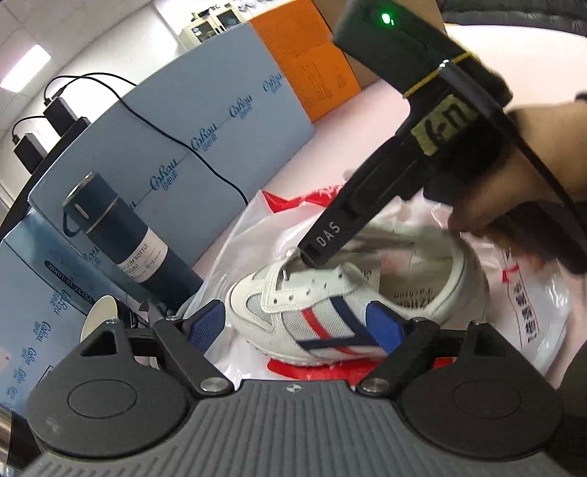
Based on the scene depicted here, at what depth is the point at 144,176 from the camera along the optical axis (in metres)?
0.356

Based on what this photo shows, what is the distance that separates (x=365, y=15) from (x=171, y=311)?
38.7 cm

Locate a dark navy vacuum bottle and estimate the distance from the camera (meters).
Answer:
(121, 238), 0.282 meters

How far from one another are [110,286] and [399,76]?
0.572 m

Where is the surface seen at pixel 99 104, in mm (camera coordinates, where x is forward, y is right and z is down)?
(2815, -2741, -1910)

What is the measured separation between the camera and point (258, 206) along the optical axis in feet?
1.217

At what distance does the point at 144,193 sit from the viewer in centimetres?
36.0

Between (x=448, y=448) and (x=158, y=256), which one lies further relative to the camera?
(x=158, y=256)

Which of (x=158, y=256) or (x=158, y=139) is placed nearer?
(x=158, y=256)

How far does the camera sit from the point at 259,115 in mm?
459

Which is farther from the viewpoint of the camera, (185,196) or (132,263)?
(185,196)

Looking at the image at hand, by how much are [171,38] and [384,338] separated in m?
4.400

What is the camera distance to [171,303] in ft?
1.137

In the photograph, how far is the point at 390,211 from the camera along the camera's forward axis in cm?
28.0

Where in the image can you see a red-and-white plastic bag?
(542, 305)

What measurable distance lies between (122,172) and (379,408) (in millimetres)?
408

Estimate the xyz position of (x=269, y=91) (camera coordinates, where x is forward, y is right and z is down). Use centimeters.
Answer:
(46.0, -4.6, -27.7)

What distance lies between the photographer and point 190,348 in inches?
3.08

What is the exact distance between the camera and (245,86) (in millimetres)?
427
